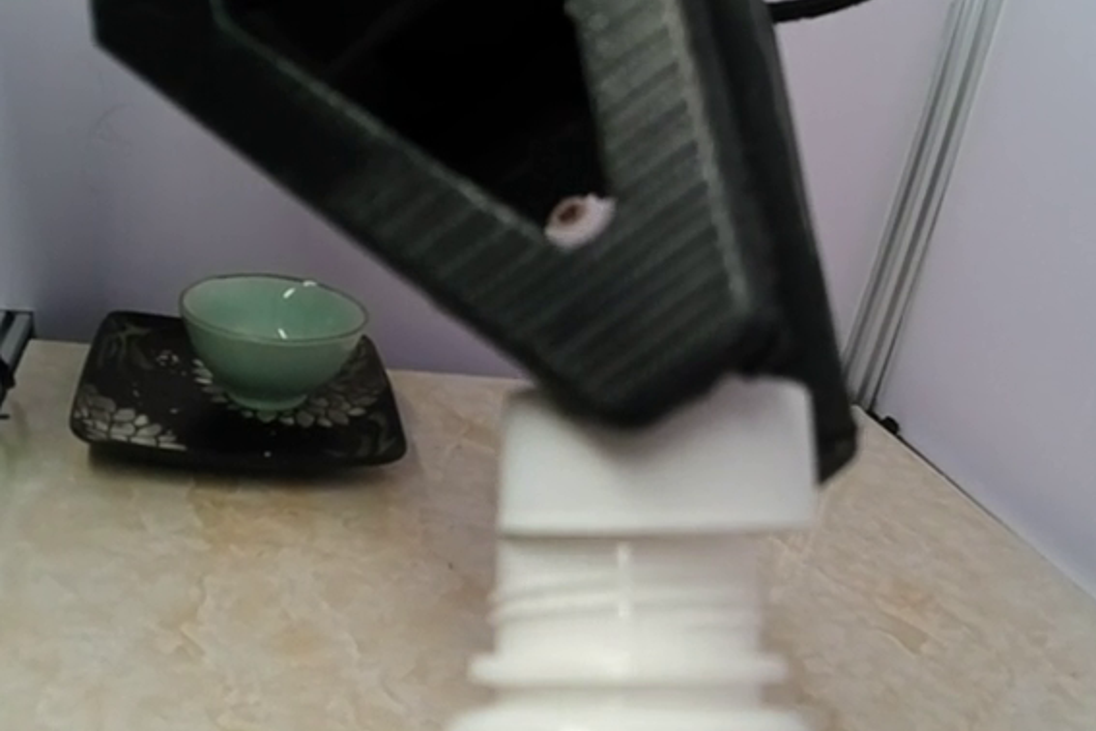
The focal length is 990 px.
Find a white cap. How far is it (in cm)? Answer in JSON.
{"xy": [727, 465], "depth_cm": 7.9}
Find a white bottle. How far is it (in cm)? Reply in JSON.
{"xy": [629, 668], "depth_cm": 7.6}
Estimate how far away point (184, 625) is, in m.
0.414
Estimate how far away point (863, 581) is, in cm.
60.5
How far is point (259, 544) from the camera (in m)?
0.489
